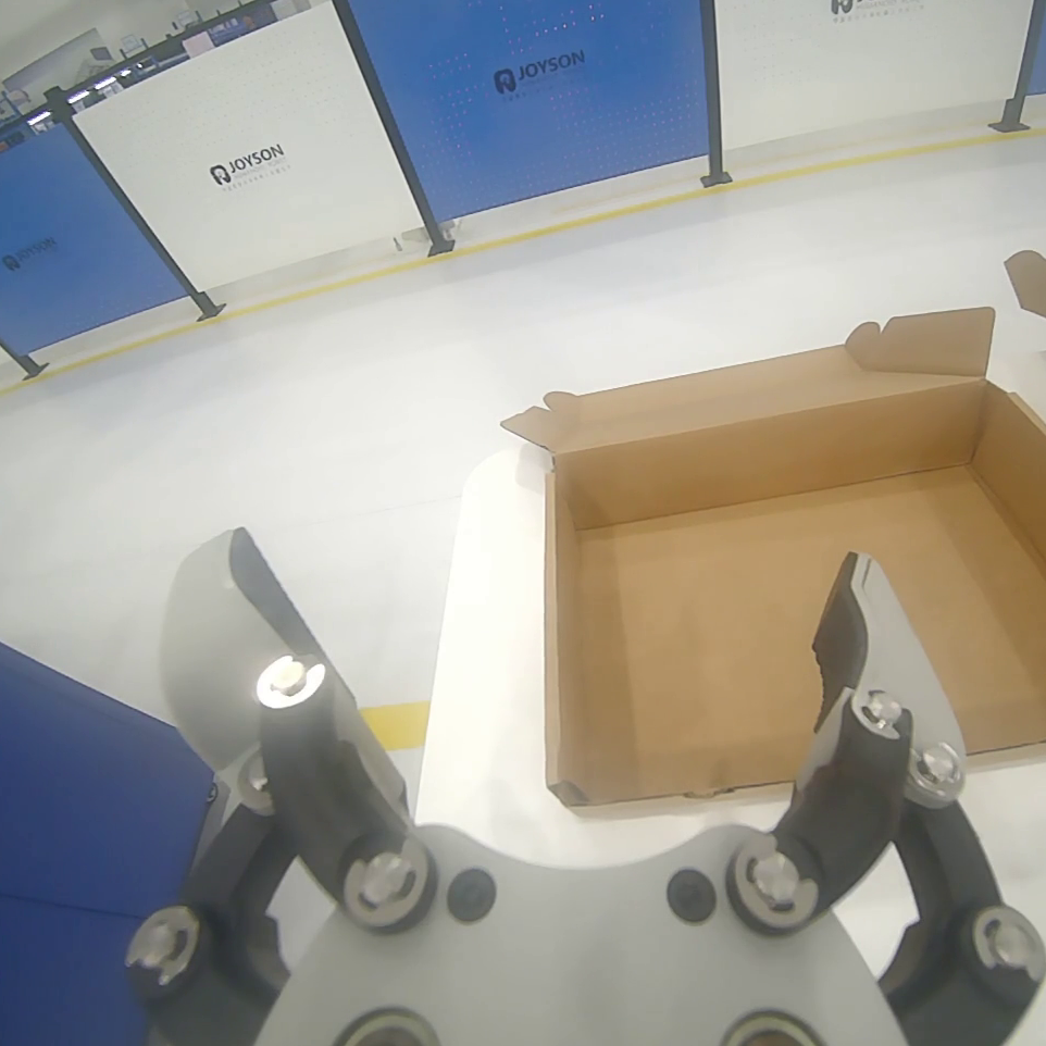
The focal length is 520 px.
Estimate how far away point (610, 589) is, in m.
0.376
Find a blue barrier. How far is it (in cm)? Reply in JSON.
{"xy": [526, 78], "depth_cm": 227.0}
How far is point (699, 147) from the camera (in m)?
2.552
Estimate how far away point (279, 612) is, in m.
0.086
